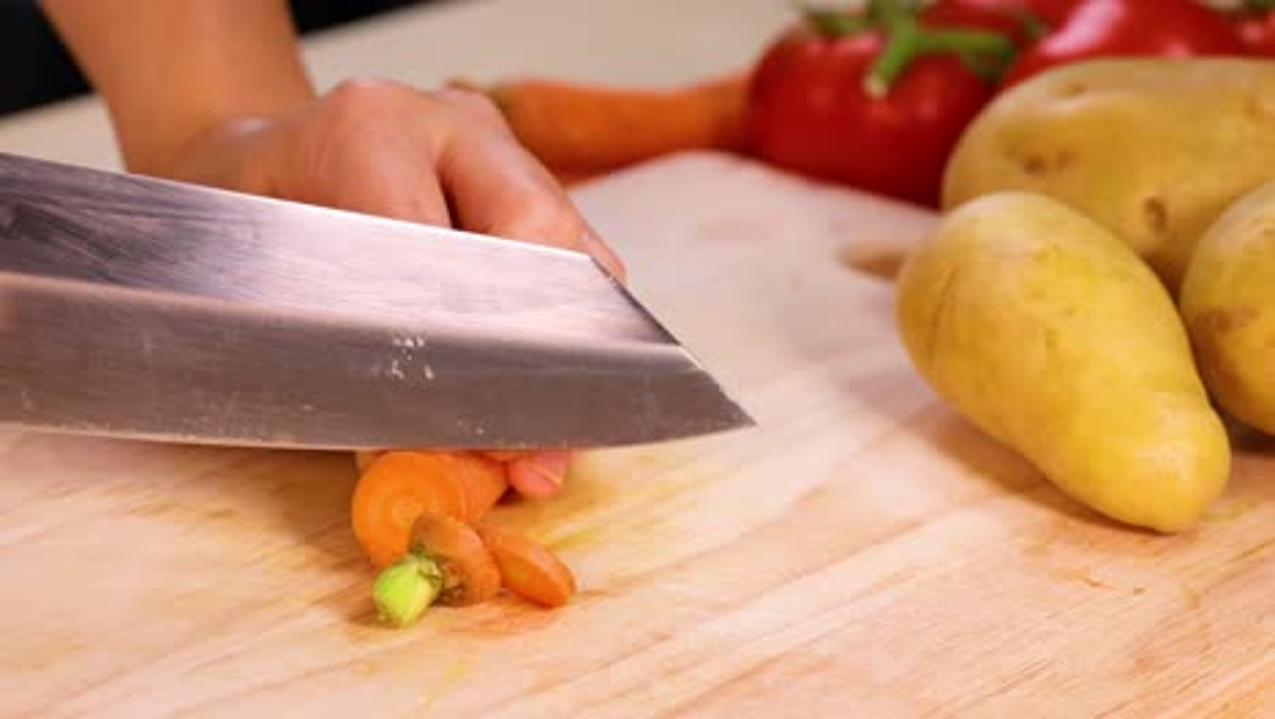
> How far from the camera would you say the potato @ column 1066, row 358 is (centimeters)? Number only.
81.0
> What distance is the orange carrot @ column 619, row 121 from the camera at (centimeters)? Number only.
114.0
> I'm trying to tell which is farther from the camera, the spot at column 110, row 36 or the spot at column 1210, row 600.
spot at column 110, row 36
> For this image, determine the depth of the spot at column 374, row 320. (in centimeters) Number only.
76.3
> Estimate the true distance between the potato @ column 1066, row 358 and the orange carrot @ column 619, row 121. (in centimeters) Number only.
36.5
